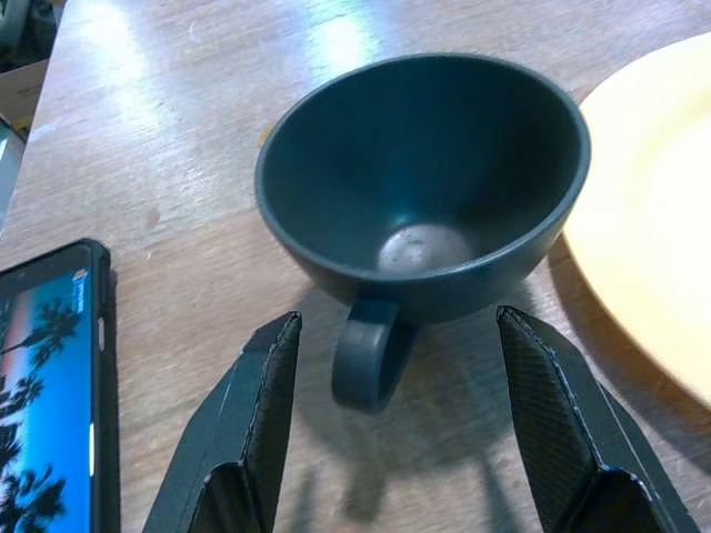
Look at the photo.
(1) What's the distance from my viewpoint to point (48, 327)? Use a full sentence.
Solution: The depth of point (48, 327) is 200 millimetres.
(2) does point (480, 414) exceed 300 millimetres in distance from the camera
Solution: no
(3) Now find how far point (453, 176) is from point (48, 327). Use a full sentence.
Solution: The actual distance between point (48, 327) and point (453, 176) is close to 189 millimetres.
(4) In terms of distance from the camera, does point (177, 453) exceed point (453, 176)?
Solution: no
